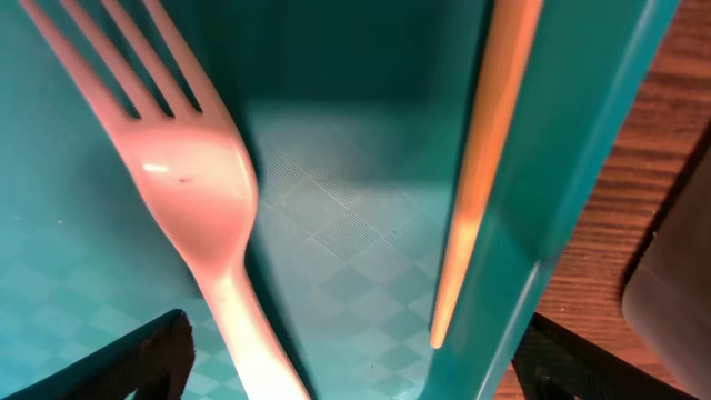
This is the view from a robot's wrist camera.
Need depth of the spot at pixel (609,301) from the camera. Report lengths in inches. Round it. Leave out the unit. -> 4
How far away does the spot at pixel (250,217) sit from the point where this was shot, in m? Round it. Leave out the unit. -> 0.08
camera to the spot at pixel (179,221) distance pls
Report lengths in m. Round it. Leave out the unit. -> 0.08
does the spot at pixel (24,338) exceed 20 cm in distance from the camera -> no
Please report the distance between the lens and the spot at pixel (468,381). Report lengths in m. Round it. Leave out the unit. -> 0.10
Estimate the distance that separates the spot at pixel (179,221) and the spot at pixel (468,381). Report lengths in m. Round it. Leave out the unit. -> 0.09
